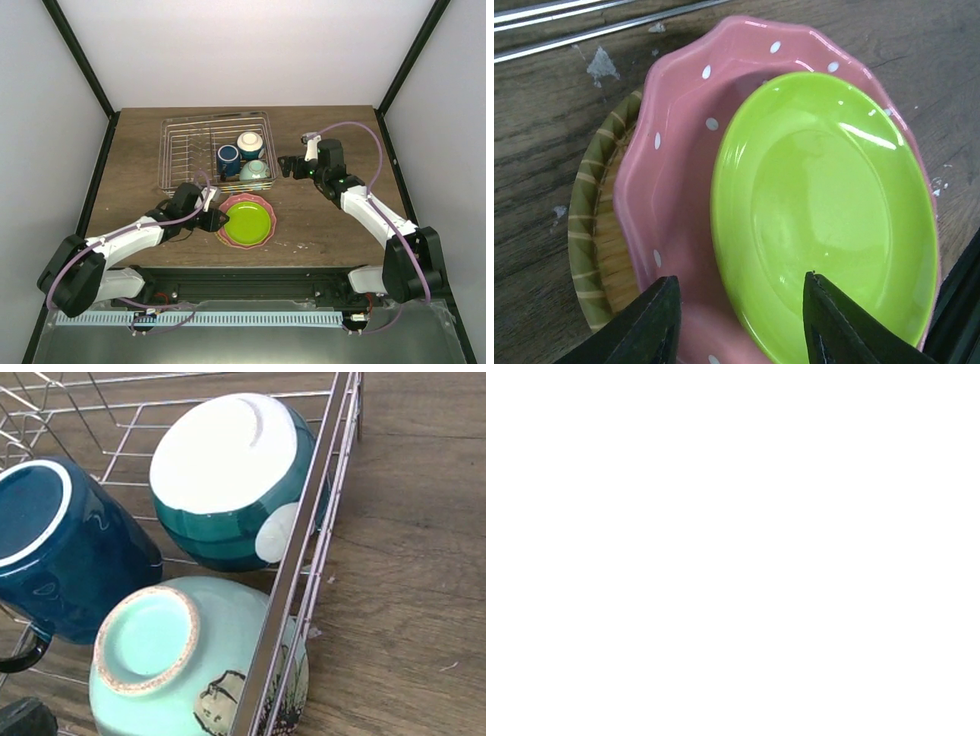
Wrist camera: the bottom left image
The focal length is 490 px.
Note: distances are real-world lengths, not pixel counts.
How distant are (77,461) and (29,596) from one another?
0.239m

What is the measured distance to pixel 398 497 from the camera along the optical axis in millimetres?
317

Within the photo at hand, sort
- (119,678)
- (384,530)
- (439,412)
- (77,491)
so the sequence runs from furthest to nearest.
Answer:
(439,412), (384,530), (77,491), (119,678)

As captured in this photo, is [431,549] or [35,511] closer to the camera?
[35,511]

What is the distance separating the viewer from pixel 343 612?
289 millimetres

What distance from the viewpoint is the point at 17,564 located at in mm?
246

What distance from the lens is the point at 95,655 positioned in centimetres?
22.6

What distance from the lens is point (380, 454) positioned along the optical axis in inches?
13.40

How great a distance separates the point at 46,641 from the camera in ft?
1.018

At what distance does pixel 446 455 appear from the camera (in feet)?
1.047

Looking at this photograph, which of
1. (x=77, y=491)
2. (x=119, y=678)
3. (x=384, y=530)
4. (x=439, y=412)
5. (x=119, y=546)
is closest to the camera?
(x=119, y=678)

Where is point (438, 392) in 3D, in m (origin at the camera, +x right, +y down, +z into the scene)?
(0.145, -0.120, 0.350)

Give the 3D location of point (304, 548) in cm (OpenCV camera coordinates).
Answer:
(2.6, -0.2, 20.4)

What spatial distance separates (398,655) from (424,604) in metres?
0.034

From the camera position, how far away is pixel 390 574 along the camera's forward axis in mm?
290

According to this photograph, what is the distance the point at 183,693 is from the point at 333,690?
0.317ft

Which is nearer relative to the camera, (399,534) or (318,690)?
(318,690)

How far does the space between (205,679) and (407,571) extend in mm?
145

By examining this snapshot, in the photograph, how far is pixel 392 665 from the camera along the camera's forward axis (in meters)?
0.262

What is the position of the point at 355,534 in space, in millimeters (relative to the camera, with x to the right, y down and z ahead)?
(74, -13, 314)

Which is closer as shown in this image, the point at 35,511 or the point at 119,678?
the point at 119,678

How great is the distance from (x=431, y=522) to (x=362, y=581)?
5.9 centimetres

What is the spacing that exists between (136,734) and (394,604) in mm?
159
